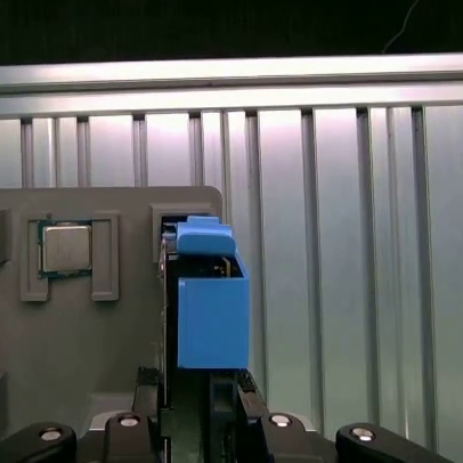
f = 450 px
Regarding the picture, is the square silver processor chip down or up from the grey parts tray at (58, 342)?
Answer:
up
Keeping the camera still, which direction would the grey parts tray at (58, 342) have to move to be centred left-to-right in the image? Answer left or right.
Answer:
right
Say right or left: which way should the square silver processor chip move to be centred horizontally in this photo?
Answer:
right
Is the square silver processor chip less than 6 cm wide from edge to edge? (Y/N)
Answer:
Y
